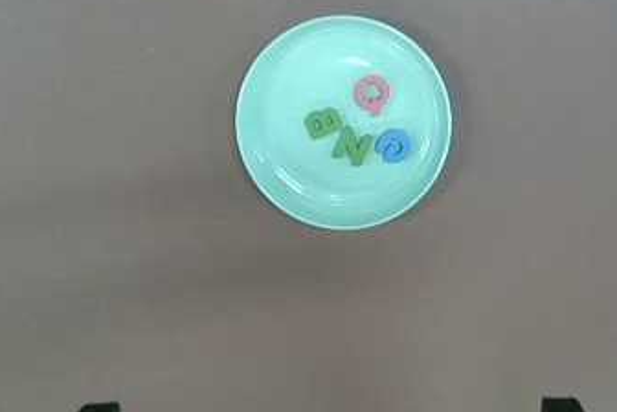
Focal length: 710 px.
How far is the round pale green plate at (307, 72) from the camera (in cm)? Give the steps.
Physical size ≈ 19.9 cm
Edge pixels: (267, 46), (419, 198)
Apparent size = sqrt((419 - 267)^2 + (198 - 46)^2) = 215 px
Depth = focal length * physical size / apparent size = 710 * 19.9 / 215 = 65.7 cm
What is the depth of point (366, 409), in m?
0.73
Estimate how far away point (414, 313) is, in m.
0.71
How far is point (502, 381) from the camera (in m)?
0.72
